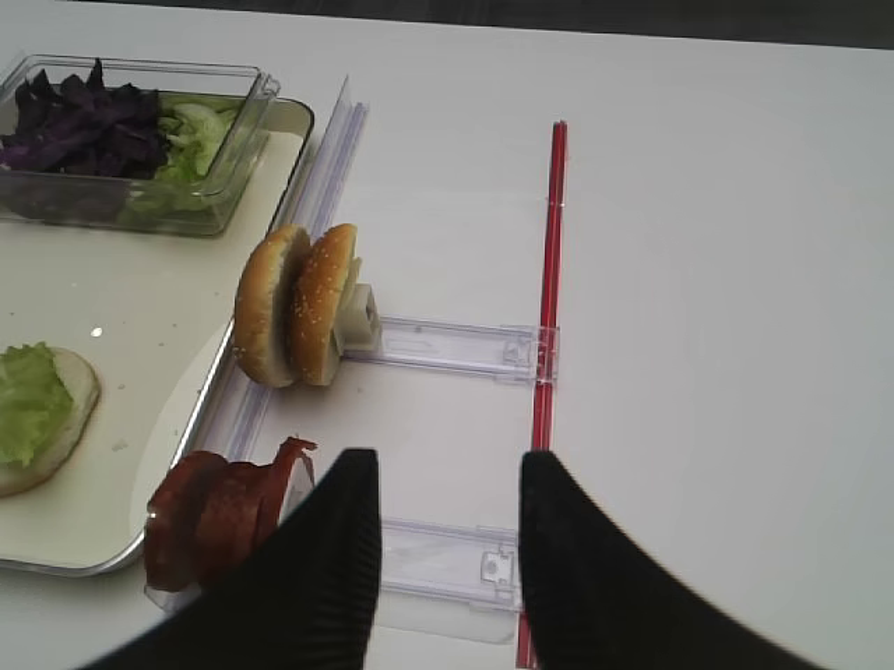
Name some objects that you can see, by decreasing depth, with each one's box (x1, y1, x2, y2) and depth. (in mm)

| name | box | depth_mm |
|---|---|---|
| green lettuce | [120, 94, 239, 223] | 506 |
| purple cabbage | [0, 59, 168, 179] | 502 |
| clear plastic container | [0, 54, 279, 236] | 444 |
| metal tray | [0, 100, 314, 576] | 431 |
| red strip | [515, 121, 567, 669] | 395 |
| bread slice with lettuce | [0, 343, 101, 497] | 367 |
| green lettuce | [0, 343, 73, 466] | 359 |
| dark red sausage | [144, 451, 228, 592] | 291 |
| dark red sausage | [193, 462, 270, 588] | 290 |

